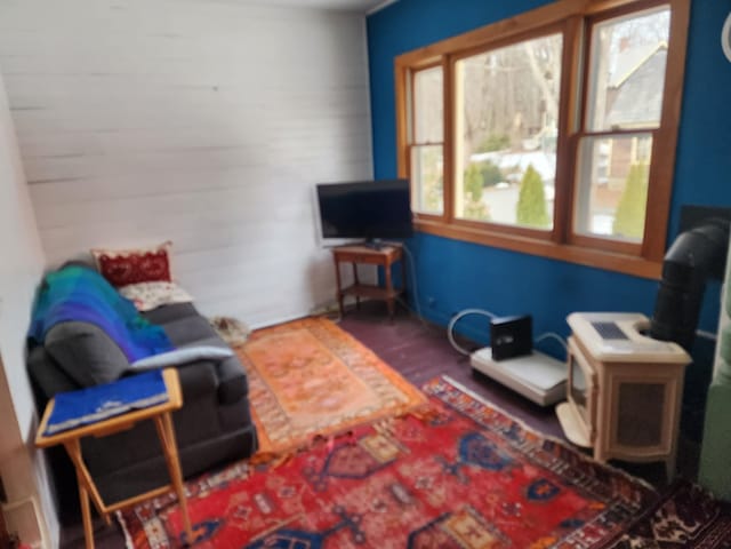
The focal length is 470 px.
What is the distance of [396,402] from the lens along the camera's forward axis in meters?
2.75

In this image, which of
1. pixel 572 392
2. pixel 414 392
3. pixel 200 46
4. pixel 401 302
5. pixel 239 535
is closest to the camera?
pixel 239 535

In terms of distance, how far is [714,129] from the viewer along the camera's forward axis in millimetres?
2012

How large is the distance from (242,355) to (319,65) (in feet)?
8.10

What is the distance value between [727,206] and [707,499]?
1218 millimetres

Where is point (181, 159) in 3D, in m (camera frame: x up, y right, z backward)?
(0.87, -1.40, -3.55)

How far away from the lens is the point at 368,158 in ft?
14.4

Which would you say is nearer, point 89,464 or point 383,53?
point 89,464

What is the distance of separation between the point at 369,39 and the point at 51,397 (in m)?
3.61

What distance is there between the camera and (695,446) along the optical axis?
2.17 metres

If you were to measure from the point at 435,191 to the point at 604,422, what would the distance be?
2345 millimetres

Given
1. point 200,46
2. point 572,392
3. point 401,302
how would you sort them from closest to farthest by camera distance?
point 572,392
point 200,46
point 401,302

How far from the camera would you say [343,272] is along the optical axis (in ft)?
14.6

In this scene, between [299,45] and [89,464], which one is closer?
[89,464]

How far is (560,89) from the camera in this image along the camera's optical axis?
8.66ft

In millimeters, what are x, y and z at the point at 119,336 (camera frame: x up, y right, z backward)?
(-300, -1186, -2256)

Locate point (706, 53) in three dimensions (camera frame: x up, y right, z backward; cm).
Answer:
(94, 145, -198)

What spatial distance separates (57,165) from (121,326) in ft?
4.79

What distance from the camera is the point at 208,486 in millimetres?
2135

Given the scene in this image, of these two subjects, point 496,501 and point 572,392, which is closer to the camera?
point 496,501

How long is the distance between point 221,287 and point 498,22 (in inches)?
111

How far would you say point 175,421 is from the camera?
6.94ft

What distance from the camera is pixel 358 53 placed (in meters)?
4.11
